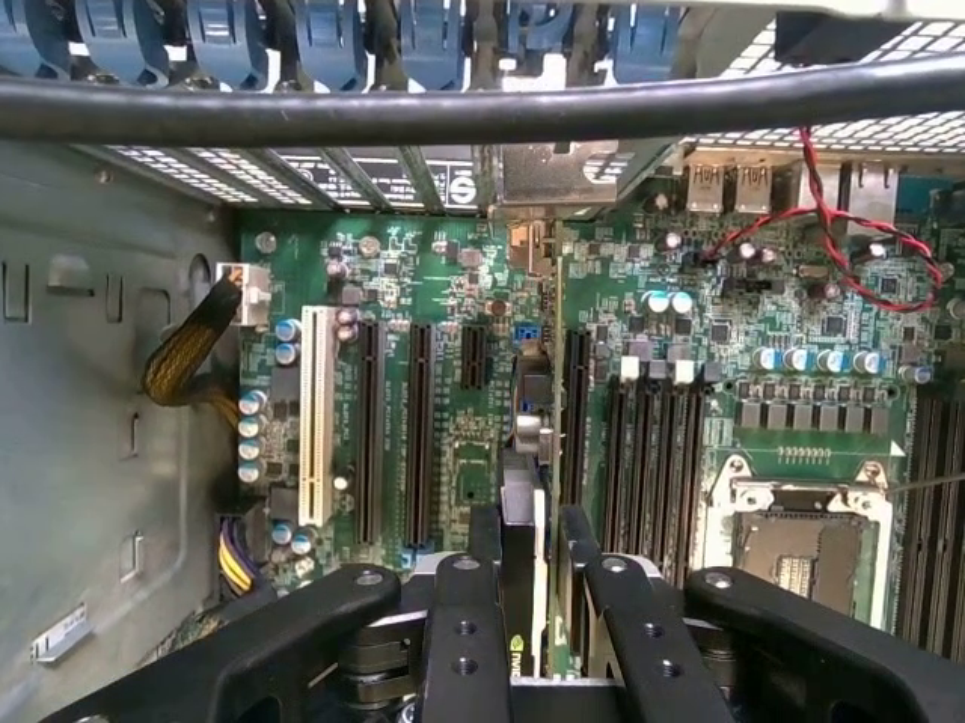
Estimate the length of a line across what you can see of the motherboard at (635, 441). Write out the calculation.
Actual size ~ 27.7 cm
Opposite edges: (240, 441), (934, 441)
Apparent size = 934 - 240 = 694 px
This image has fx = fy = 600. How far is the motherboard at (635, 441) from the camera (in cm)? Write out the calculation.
Distance = focal length * actual size / apparent size = 600 * 27.7 / 694 = 23.9 cm
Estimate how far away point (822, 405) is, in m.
0.233
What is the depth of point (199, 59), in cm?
11.4
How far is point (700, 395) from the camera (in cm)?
22.8
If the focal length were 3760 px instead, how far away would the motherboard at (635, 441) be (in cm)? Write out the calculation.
Distance = focal length * actual size / apparent size = 3760 * 27.7 / 694 = 150.1 cm
